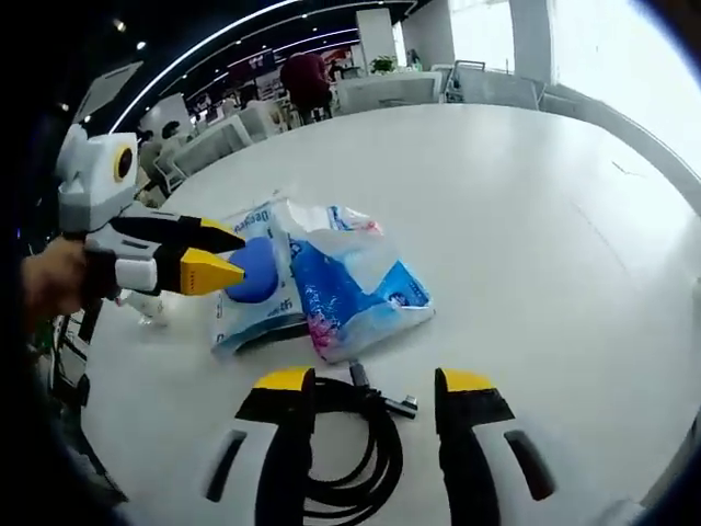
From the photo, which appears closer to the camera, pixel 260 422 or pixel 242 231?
pixel 260 422

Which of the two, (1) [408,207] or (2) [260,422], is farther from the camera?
(1) [408,207]

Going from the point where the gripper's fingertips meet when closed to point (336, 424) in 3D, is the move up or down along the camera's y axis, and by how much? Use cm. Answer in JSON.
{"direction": "down", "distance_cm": 6.9}

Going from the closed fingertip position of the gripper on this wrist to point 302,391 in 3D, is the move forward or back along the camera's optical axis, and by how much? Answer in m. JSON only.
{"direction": "back", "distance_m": 0.043}

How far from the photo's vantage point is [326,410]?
0.158 metres

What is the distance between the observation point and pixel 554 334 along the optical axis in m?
0.161

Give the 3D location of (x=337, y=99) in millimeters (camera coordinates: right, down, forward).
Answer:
(-134, -692, 763)

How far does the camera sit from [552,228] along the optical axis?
24.2 cm

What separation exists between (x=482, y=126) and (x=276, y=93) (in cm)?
322.0

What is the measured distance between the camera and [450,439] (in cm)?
6.2

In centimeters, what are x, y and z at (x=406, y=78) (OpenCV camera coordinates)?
(14.9, -77.4, 70.6)

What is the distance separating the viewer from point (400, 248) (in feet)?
0.856

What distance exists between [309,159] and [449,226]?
15.58 inches

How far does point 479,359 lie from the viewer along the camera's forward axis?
6.56 inches

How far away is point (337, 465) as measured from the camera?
128 mm

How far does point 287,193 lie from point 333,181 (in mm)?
91

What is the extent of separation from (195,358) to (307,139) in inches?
26.75

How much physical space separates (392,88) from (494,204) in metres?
0.795

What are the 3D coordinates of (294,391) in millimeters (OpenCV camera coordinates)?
(-32, 52, 83)

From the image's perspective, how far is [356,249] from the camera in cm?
18.4

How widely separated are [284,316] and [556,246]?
1.063 feet

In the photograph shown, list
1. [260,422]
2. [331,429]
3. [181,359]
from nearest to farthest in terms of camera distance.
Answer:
[260,422] < [331,429] < [181,359]

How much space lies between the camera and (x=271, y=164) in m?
0.547

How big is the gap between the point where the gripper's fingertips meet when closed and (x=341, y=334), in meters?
0.054

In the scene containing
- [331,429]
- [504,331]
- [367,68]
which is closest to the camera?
[331,429]

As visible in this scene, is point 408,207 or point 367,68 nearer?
point 408,207

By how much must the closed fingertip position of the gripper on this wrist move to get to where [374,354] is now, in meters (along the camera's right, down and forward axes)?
(-0.008, 0.019, 0.059)
